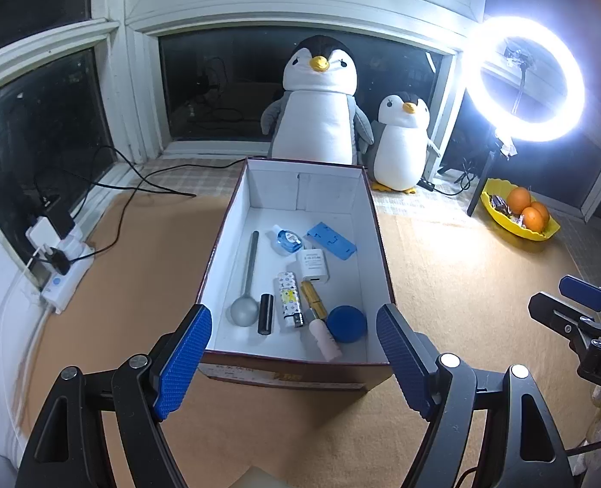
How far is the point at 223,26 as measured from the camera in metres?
0.385

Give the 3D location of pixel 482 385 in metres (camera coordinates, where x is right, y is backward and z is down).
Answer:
(0.058, -0.061, 0.045)

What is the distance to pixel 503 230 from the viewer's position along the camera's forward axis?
0.490 m

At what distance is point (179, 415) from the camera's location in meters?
0.225

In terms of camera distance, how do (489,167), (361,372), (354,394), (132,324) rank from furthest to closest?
1. (489,167)
2. (132,324)
3. (354,394)
4. (361,372)

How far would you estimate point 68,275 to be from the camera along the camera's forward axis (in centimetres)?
29.6

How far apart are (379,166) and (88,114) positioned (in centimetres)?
64.1

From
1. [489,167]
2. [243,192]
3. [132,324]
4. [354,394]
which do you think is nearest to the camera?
[354,394]

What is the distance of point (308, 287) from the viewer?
0.345 metres

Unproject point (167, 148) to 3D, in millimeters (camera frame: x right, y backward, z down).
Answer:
(-342, -589, -246)

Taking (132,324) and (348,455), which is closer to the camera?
(348,455)

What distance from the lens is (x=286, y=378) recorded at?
230 mm

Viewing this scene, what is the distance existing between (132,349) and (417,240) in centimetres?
48.1

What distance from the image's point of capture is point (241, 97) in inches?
20.76

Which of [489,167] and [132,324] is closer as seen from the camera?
[132,324]

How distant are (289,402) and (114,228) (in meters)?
0.420

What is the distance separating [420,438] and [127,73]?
0.813 meters

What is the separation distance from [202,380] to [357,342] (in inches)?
7.57

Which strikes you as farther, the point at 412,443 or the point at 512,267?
the point at 512,267

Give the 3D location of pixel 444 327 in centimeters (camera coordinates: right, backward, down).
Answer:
(20.7, -32.6, 12.1)

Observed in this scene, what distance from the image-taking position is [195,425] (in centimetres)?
22.1

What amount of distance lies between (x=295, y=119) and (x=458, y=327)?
43.8 cm

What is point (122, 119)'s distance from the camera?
457 mm
